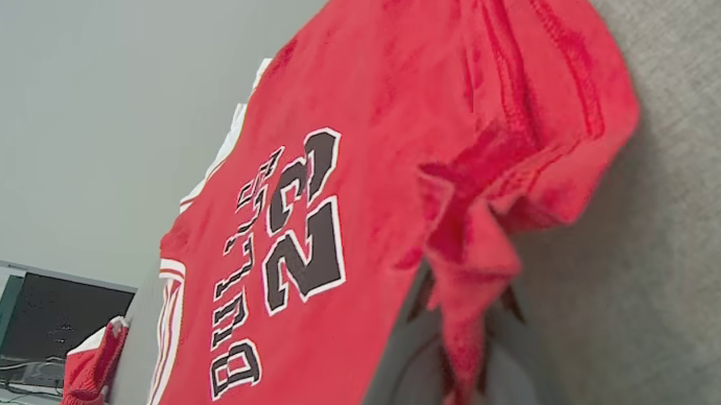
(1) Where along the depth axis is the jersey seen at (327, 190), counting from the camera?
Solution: 25.0 cm
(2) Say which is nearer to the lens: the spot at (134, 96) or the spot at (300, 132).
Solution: the spot at (300, 132)
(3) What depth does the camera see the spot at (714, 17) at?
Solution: 11.7 cm
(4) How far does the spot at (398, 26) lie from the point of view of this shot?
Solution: 24.1 cm
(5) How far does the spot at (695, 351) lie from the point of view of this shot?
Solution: 10.3 cm
